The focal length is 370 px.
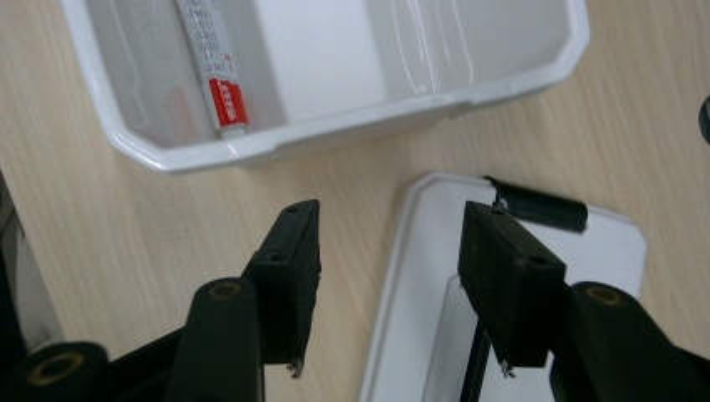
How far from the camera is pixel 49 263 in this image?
0.234 m

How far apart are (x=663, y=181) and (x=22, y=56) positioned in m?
0.466

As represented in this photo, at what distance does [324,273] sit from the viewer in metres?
0.256

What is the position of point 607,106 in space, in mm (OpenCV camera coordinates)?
(195, -73, 280)

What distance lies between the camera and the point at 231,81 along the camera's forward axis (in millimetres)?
234

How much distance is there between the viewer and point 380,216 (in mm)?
260

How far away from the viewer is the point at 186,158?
0.370ft

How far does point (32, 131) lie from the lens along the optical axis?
0.761 ft

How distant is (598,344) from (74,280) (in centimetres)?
28.7

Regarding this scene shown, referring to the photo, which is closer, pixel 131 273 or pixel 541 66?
pixel 541 66

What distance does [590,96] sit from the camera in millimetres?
278

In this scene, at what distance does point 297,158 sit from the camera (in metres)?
0.252

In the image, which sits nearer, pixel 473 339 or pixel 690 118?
pixel 473 339

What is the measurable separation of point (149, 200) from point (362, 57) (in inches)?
6.87

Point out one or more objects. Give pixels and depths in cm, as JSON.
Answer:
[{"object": "lid", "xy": [436, 277], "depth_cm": 24.0}]

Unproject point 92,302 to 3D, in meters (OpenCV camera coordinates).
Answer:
(-0.172, 0.067, 0.238)

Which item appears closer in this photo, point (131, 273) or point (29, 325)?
point (131, 273)
